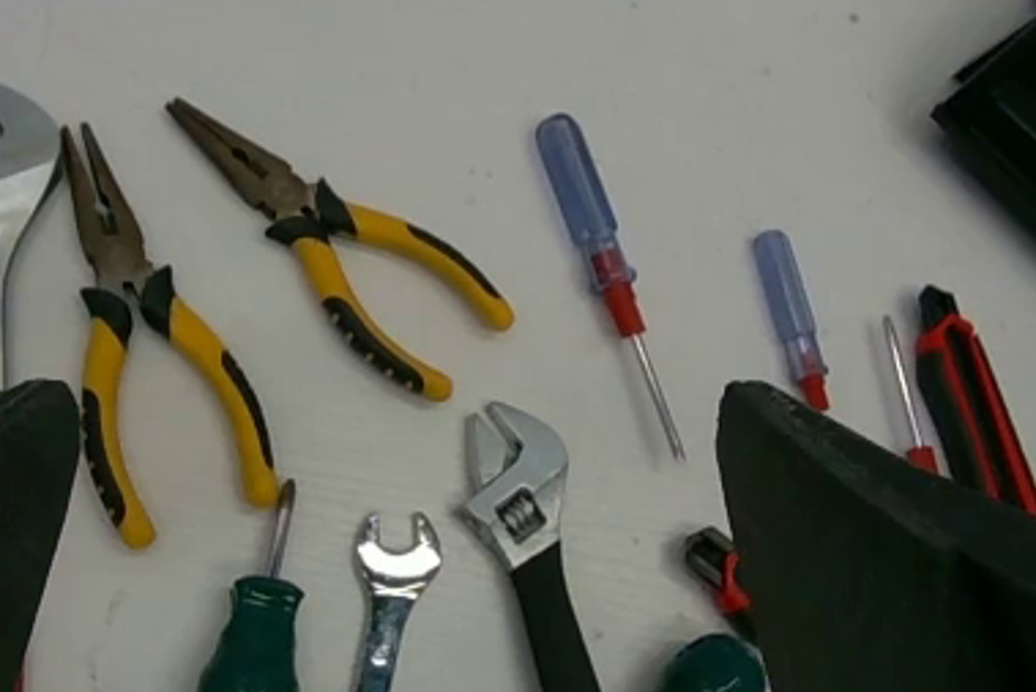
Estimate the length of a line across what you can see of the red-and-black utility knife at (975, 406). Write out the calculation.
Actual span ≈ 3.1 cm
Edges: (934, 422), (1001, 397)
Span in pixels = sqrt((1001 - 934)^2 + (422 - 397)^2) = 72 px
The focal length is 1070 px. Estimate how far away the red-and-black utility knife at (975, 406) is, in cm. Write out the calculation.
Distance from the camera = focal length * actual span / span in pixels = 1070 * 3.1 / 72 = 46.1 cm
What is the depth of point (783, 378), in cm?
46.7
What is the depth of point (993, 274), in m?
0.519
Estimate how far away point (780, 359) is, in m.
0.469
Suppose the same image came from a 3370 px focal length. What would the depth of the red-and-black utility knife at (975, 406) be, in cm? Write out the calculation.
Distance from the camera = focal length * actual span / span in pixels = 3370 * 3.1 / 72 = 145.1 cm
